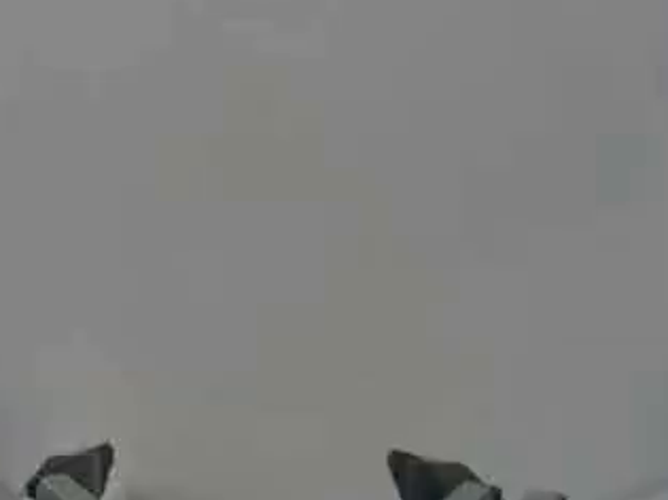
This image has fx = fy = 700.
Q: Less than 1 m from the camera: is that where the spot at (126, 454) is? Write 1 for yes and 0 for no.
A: 1
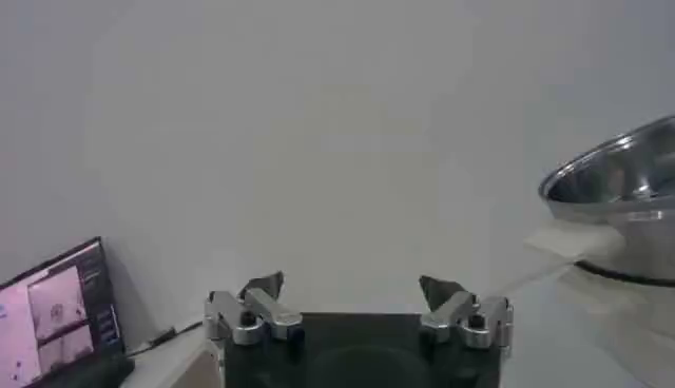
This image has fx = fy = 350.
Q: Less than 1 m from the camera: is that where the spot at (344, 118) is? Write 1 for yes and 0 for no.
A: 1
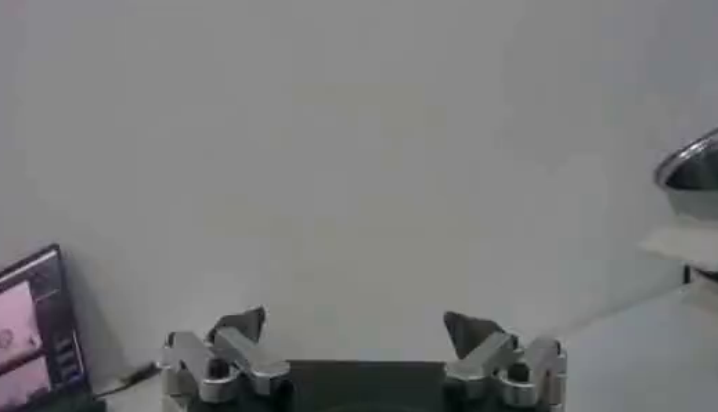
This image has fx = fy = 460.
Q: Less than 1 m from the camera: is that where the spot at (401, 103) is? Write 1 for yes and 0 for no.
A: 1
